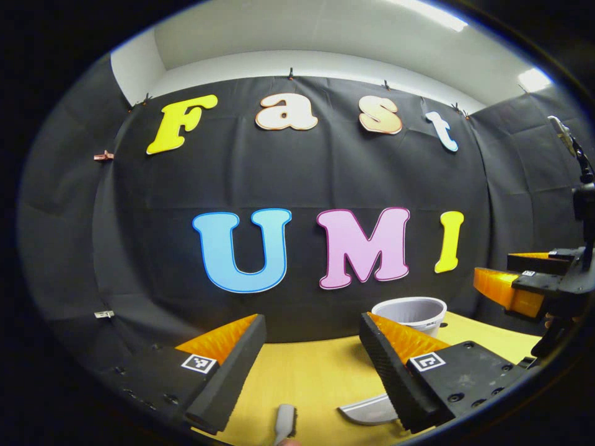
[request] Pixel (242,230) closer than 12 inches to the lens?
A. Yes
B. No
[reply] B.
[request] depth from camera for pixel (450,274)
A. 11 inches
B. 23 inches
C. 46 inches
D. 92 inches
[reply] B.
[request] how far between pixel (342,103) and pixel (370,123)
A. 2 inches
B. 3 inches
C. 5 inches
D. 8 inches
[reply] C.
[request] How far from the camera would you say pixel (370,123) is?
A. 21 inches
B. 11 inches
C. 6 inches
[reply] A.
